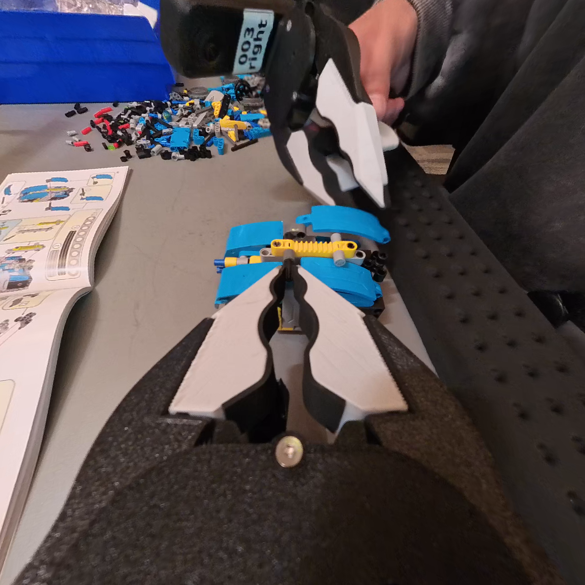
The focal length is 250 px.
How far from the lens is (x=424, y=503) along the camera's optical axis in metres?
0.045

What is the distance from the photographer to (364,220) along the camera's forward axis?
0.175 m

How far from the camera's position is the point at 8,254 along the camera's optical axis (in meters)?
0.201

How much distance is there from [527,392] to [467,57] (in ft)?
0.949

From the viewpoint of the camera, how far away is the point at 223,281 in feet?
0.520

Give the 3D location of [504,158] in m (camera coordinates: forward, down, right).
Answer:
(0.218, -0.119, 0.188)

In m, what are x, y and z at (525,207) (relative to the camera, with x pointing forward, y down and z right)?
(0.206, -0.071, 0.195)

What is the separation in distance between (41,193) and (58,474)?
0.944ft

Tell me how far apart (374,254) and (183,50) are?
17.9 centimetres

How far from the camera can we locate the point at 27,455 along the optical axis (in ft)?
0.446

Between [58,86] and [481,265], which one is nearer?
[481,265]

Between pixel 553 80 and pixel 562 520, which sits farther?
pixel 553 80

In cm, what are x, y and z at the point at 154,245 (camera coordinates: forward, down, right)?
(23.8, -4.6, -13.3)

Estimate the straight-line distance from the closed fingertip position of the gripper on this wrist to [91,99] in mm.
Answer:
514

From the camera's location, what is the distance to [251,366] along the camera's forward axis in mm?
75

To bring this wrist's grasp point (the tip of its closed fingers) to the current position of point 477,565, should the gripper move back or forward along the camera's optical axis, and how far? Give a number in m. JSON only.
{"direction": "back", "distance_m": 0.115}

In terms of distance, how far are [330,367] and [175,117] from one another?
0.485 m

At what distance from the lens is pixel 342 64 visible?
0.154m

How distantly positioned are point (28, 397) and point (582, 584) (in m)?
0.299

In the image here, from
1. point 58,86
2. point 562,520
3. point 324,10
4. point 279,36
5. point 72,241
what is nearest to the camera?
point 562,520

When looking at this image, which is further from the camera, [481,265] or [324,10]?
[481,265]

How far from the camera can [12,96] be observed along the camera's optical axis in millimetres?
383

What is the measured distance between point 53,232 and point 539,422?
0.389 meters

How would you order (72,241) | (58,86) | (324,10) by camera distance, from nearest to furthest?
(324,10), (72,241), (58,86)

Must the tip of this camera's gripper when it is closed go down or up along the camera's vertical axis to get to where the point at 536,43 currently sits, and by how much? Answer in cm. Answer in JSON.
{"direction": "up", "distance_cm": 20.5}

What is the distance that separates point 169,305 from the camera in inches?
7.92

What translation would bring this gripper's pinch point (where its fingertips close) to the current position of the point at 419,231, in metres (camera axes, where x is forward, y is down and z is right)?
(0.085, -0.045, 0.123)
